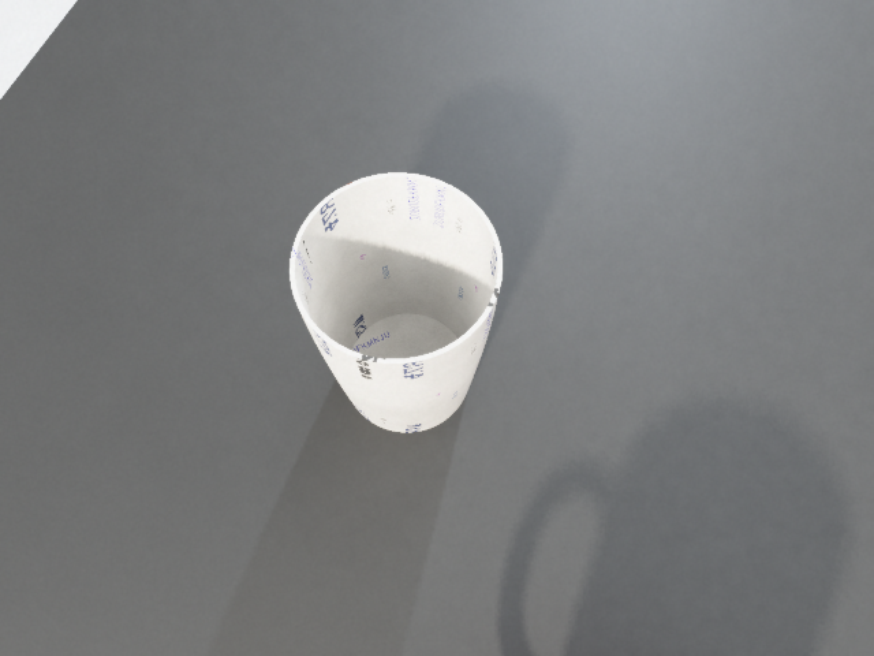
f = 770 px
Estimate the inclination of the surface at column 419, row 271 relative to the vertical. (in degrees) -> 4
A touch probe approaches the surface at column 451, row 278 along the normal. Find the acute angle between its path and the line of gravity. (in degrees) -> 86
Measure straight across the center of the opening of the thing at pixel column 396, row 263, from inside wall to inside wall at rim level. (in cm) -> 6.8
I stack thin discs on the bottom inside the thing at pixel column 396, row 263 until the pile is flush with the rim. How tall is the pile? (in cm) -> 10.9
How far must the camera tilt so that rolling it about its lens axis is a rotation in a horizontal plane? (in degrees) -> 22
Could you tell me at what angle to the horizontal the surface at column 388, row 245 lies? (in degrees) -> 87
